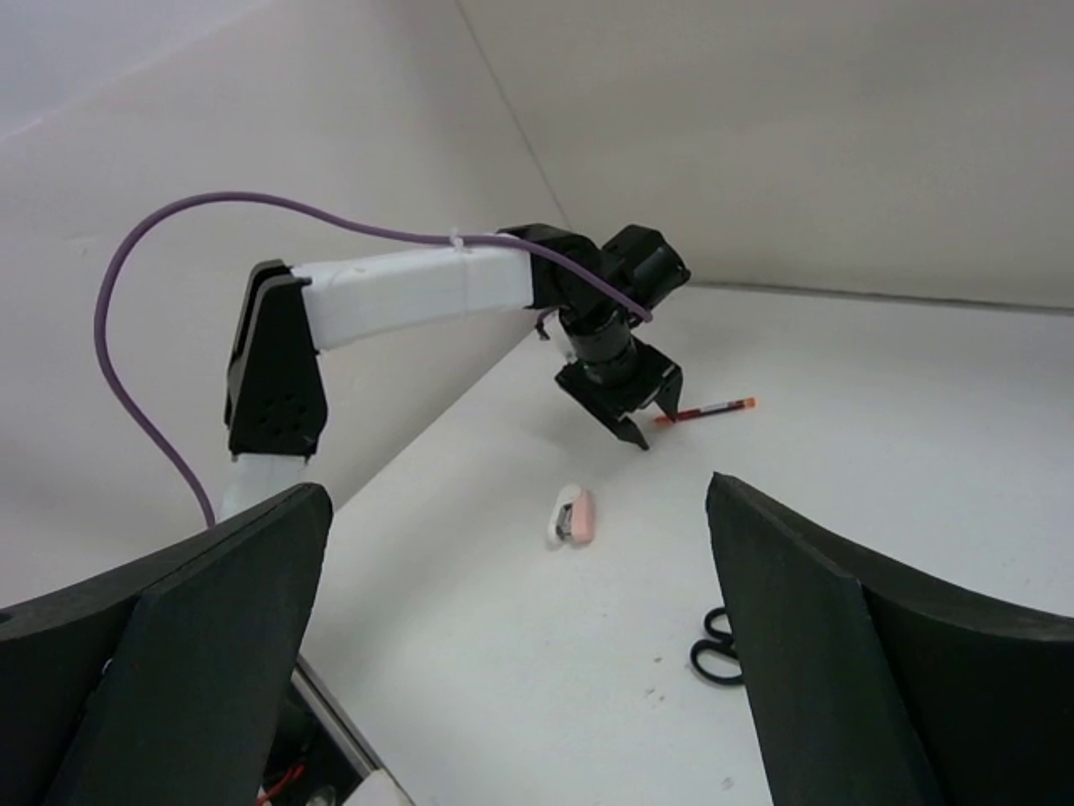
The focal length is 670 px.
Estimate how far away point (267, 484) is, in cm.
48.4
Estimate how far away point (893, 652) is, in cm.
7.1
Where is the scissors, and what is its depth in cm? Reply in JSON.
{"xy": [717, 638], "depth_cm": 52.3}
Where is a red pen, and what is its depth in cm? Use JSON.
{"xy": [747, 402], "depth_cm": 71.7}
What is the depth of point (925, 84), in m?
0.598
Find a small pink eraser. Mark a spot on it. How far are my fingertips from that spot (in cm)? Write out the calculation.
Where the fingertips would meet: pixel (517, 493), depth ≈ 14.9 cm
Small pink eraser: pixel (583, 519), depth ≈ 66.3 cm
Ahead = object depth − fingertip depth = 66.3 − 14.9 = 51.4 cm
Right of the fingertips ≈ 4.8 cm
Down from the fingertips ≈ 9.2 cm
Total distance = √(ahead² + right² + down²) = √(51.4² + 4.8² + 9.2²) = 52.4 cm
